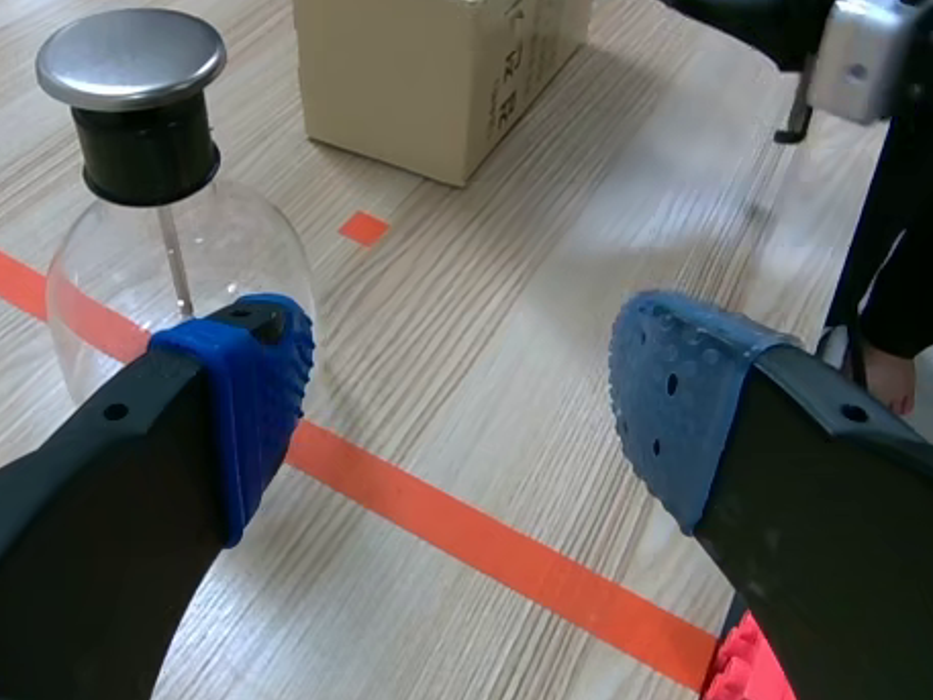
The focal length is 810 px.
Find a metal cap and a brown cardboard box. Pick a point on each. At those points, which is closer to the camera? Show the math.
Metal cap: at (127, 60), depth ≈ 21.1 cm
Brown cardboard box: at (429, 43), depth ≈ 36.4 cm
Compare the depths: 21.1 < 36.4
Closer: metal cap
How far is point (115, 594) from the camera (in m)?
0.089
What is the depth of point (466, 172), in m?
0.410
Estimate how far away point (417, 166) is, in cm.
41.6
